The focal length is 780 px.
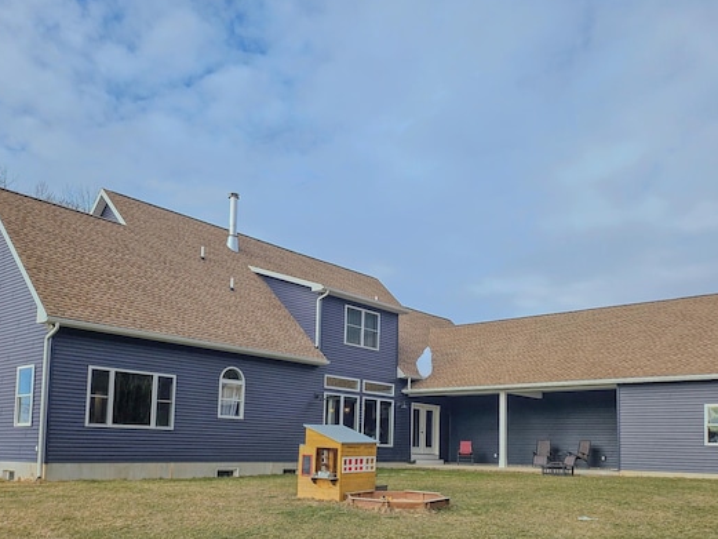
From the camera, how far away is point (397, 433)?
2564 cm

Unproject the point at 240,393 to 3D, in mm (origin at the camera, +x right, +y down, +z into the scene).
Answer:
(-2919, 3060, 19276)

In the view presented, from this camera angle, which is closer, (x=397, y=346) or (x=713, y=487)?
(x=713, y=487)

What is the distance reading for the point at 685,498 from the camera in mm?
13777

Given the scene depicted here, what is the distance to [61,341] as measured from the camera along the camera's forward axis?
1528 centimetres

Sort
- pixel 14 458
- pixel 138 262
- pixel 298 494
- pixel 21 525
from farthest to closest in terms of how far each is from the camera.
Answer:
1. pixel 138 262
2. pixel 14 458
3. pixel 298 494
4. pixel 21 525

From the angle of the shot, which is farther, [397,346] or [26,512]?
[397,346]

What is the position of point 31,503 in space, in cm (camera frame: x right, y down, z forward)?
(-459, 328, 1100)

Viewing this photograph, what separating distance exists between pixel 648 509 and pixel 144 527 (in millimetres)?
7597

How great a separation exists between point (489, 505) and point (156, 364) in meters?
8.26

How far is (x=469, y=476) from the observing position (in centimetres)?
2027

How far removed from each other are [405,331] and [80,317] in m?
16.2

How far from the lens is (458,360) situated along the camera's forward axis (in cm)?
2702

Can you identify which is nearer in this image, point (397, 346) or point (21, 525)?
point (21, 525)

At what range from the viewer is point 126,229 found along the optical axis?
20159mm

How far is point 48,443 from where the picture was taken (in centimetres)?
1487

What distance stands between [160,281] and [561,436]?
45.8 ft

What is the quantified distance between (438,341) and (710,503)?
665 inches

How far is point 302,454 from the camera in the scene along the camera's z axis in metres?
12.9

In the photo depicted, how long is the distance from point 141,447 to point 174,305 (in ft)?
11.0

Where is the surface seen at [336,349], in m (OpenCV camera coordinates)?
(-0.65, 2.38, 23.20)

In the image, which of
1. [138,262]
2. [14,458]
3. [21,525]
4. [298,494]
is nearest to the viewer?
[21,525]

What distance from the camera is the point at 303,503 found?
12002 mm
